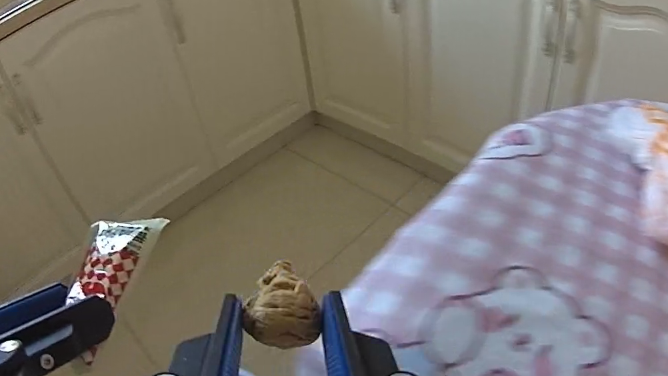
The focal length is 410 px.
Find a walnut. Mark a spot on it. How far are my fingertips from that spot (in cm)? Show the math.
Where the fingertips would meet: at (282, 316), depth ≈ 12.9 cm
Walnut: at (281, 314), depth ≈ 11.7 cm
Forward = object depth - fingertip depth = 11.7 - 12.9 = -1.2 cm
Right of the fingertips ≈ 0.0 cm
Down from the fingertips ≈ -0.4 cm
Straight-line distance = √(forward² + right² + down²) = √((-1.2)² + 0.0² + (-0.4)²) = 1.3 cm
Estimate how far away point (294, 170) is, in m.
1.368
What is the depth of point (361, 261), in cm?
106.5
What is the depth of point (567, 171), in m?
0.212
